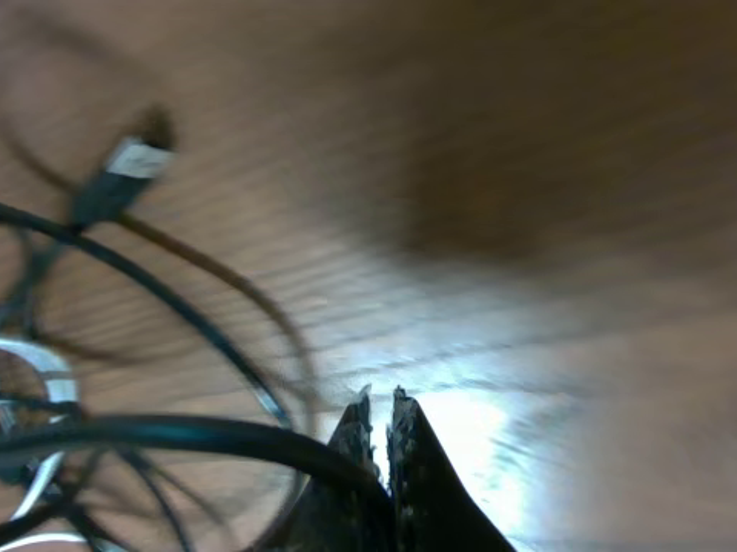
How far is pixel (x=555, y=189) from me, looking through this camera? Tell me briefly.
The depth is 13.0 cm.
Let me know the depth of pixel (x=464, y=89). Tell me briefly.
That's 13.0 cm.
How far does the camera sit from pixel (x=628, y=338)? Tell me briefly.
It's roughly 13.4 cm from the lens.
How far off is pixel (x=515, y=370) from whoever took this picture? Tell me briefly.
14.2 cm from the camera.
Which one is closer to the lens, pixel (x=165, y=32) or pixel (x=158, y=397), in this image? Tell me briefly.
Pixel (x=165, y=32) sits closer.
